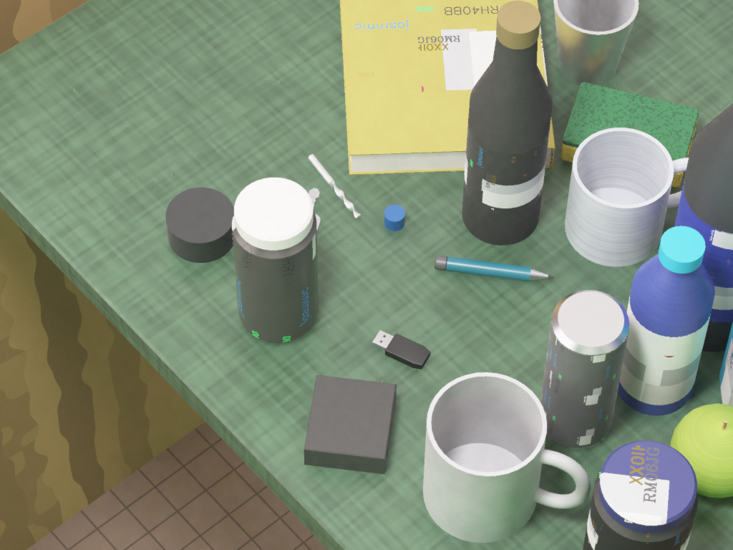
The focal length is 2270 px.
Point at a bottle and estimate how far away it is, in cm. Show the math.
Pixel: (667, 324)
Endpoints: (627, 312), (706, 328)
Span in pixels = √((706 − 627)² + (328 − 312)²) = 81 px
Real span ≈ 5.6 cm
Depth = focal length × real span / span in pixels = 2270 × 5.6 / 81 = 156.9 cm
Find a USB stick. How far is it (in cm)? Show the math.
Pixel: (402, 349)
Endpoints: (376, 337), (426, 360)
Span in pixels = √((426 − 376)² + (360 − 337)²) = 55 px
Real span ≈ 4.2 cm
Depth = focal length × real span / span in pixels = 2270 × 4.2 / 55 = 173.3 cm
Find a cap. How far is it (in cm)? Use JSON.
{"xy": [394, 218], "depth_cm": 173.4}
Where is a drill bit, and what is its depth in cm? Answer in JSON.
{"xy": [332, 184], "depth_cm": 176.3}
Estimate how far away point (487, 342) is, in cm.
168.6
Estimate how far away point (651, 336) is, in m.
1.570
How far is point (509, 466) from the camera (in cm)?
162.2
